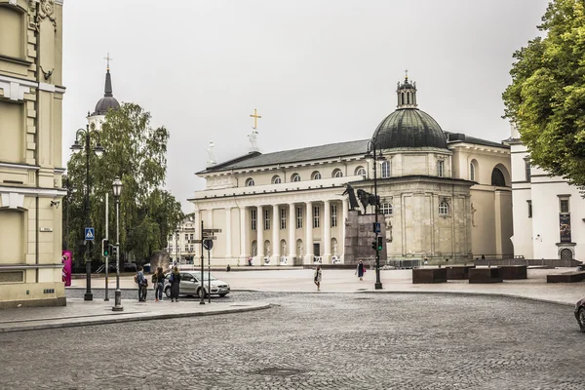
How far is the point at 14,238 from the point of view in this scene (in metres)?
27.2

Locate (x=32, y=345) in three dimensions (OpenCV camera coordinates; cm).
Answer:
(-567, 328, 1700)

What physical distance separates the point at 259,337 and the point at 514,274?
102ft

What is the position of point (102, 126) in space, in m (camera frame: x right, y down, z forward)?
(-17.15, -6.22, 70.50)

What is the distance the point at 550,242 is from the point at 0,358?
71320mm

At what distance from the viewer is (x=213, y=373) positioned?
12547 mm

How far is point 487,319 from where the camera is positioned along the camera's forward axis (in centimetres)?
2155

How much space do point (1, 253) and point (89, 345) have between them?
37.3ft

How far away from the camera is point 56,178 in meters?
29.2

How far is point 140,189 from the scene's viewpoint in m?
69.7

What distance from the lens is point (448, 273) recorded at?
48625mm

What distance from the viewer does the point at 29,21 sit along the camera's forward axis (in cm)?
2844

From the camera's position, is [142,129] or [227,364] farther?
[142,129]

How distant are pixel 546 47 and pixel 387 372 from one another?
97.3 ft

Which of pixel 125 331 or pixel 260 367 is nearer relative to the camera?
pixel 260 367

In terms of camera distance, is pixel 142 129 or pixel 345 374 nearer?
pixel 345 374

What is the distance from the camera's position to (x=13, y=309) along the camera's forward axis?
26453mm

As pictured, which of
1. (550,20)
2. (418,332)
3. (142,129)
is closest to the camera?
(418,332)

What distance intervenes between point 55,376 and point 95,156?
5679 cm

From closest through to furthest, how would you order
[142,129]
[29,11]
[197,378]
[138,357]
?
1. [197,378]
2. [138,357]
3. [29,11]
4. [142,129]

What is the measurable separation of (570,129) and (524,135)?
489 centimetres

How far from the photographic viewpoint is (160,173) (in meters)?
70.1

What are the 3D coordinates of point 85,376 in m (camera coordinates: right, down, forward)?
(-3.30, 2.90, 12.41)
